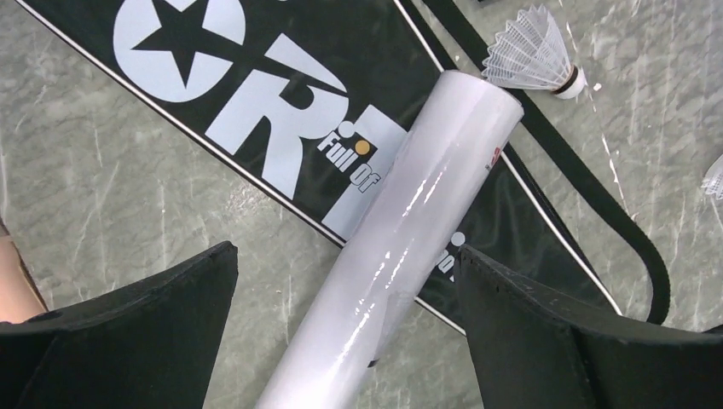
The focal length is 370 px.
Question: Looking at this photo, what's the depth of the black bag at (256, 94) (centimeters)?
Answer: 29.1 centimeters.

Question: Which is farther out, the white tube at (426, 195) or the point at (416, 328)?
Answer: The point at (416, 328).

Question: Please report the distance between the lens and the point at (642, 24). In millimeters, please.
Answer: 317 millimeters.

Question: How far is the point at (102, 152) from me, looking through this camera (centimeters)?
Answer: 30.1 centimeters.

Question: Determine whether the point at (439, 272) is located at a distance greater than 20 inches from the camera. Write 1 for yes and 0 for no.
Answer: 0

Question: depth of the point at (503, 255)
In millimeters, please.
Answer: 314 millimeters.

